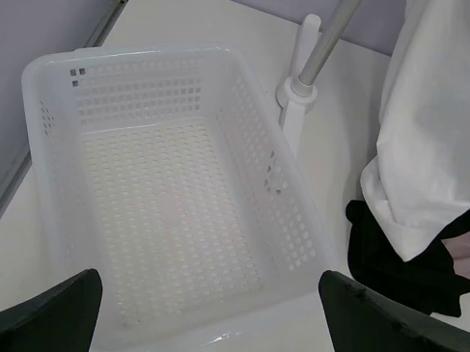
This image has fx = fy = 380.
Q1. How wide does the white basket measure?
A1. 26.4 cm

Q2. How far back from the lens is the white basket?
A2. 49.0 cm

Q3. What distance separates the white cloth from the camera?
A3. 44.6 cm

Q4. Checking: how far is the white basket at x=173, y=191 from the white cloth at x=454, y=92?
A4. 36.3 cm

